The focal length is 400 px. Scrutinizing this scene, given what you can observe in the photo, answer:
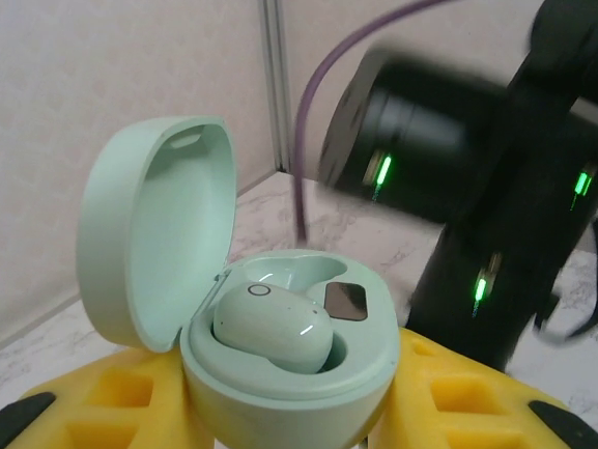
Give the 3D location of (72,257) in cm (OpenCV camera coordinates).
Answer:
(-33.9, 4.9, 58.8)

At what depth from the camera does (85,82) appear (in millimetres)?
532

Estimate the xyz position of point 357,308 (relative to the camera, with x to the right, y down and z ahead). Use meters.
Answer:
(0.011, 0.016, 0.079)

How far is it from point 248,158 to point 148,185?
2.614 feet

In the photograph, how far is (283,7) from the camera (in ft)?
2.515

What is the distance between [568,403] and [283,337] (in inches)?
18.17

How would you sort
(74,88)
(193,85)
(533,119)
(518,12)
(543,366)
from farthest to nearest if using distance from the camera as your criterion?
(193,85), (518,12), (74,88), (543,366), (533,119)

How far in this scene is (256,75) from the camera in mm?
807

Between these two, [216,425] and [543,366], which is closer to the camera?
[216,425]

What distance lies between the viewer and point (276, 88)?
0.843 metres

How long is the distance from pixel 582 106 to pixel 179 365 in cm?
17.5

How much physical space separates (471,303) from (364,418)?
0.477 ft

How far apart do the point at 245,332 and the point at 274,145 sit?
87.3 centimetres

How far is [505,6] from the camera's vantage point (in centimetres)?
57.6

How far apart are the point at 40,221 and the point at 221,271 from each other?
0.549 metres

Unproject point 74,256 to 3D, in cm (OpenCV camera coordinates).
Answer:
(-33.7, 4.8, 59.1)

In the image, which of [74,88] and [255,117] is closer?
[74,88]

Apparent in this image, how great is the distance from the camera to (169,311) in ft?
0.255

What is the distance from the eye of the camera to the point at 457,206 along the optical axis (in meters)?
0.166

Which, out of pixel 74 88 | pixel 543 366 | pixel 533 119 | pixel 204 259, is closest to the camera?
pixel 204 259

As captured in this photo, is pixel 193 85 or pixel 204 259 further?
pixel 193 85

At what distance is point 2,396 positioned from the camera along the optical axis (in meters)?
0.443

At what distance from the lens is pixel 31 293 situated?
1.815 feet
